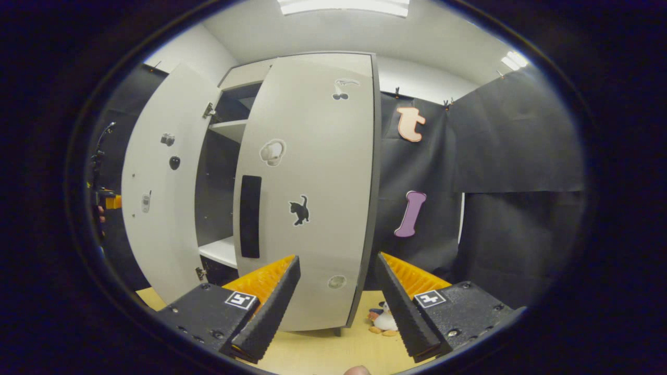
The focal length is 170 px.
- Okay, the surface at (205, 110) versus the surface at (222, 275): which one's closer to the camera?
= surface at (205, 110)
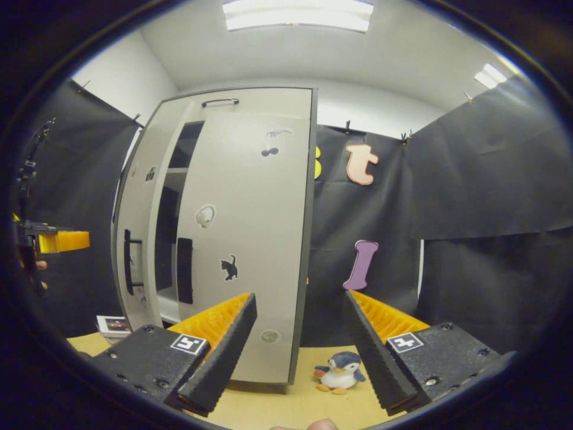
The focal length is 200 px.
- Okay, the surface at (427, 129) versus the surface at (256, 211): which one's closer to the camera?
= surface at (256, 211)
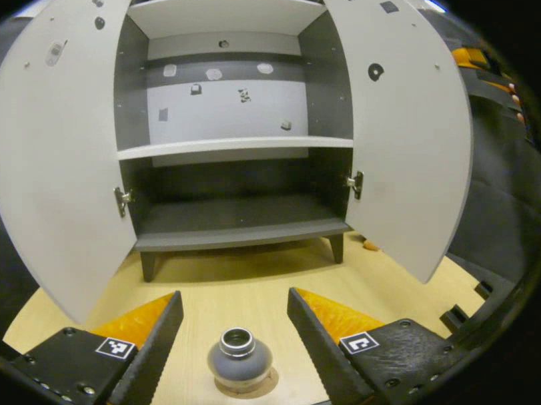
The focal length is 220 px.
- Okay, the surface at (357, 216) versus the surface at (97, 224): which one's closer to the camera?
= surface at (97, 224)
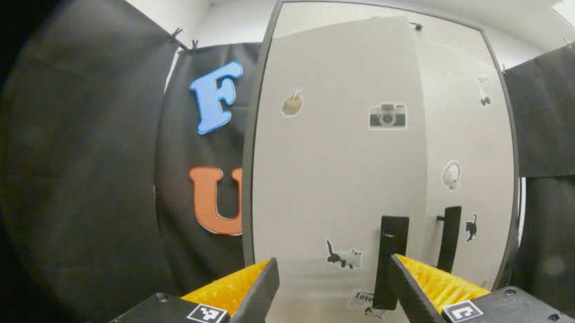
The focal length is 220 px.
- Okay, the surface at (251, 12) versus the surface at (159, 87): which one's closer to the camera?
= surface at (159, 87)
